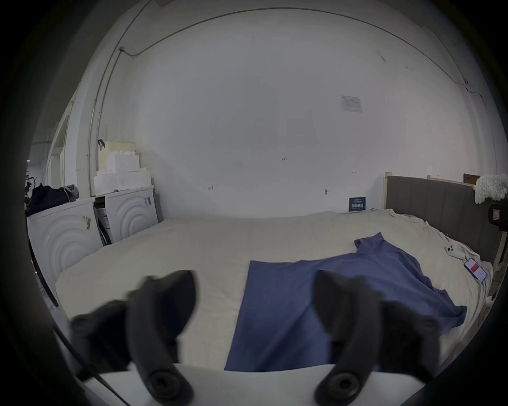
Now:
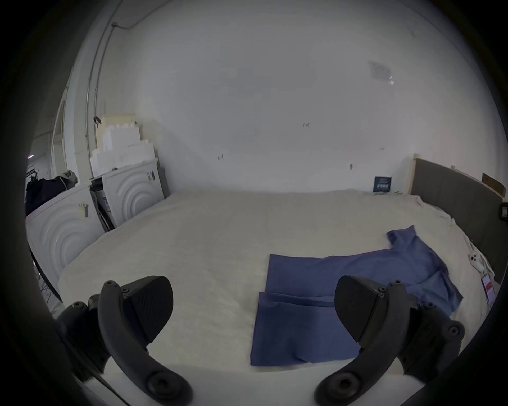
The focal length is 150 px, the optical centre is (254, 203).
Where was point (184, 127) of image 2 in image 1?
[178, 159]
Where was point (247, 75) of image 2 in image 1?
[234, 115]
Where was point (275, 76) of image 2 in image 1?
[257, 116]
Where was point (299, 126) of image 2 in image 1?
[278, 159]
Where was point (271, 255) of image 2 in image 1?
[251, 261]
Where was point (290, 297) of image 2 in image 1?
[265, 289]
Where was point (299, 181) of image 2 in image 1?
[280, 207]
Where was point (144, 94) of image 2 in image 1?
[144, 124]
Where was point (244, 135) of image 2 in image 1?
[231, 168]
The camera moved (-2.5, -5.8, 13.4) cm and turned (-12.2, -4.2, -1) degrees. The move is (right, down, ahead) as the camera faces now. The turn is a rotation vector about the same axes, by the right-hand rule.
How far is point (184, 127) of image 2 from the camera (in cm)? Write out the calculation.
Same point in image 1: (178, 159)
Lens distortion: too large to triangulate
Depth by eye ≈ 106.6 cm
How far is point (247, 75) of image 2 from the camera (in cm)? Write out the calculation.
Same point in image 1: (234, 115)
Lens distortion: too large to triangulate
Depth by eye ≈ 81.1 cm
